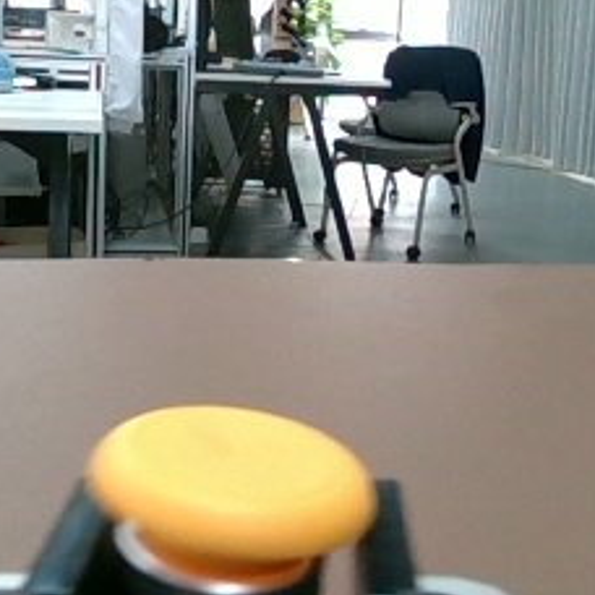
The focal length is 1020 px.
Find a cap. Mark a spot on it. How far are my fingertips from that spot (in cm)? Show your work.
Where the fingertips would meet: pixel (237, 571), depth ~ 16.4 cm
Cap: pixel (230, 486), depth ~ 12.5 cm
Ahead = object depth - fingertip depth = 12.5 - 16.4 = -3.9 cm
Right of the fingertips ~ 0.2 cm
Down from the fingertips ~ -2.5 cm
Distance = sqrt(ahead**2 + right**2 + down**2) = sqrt((-3.9)**2 + 0.2**2 + (-2.5)**2) = 4.6 cm
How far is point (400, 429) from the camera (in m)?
0.347
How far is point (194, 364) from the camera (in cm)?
40.2
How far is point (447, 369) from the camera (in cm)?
41.2
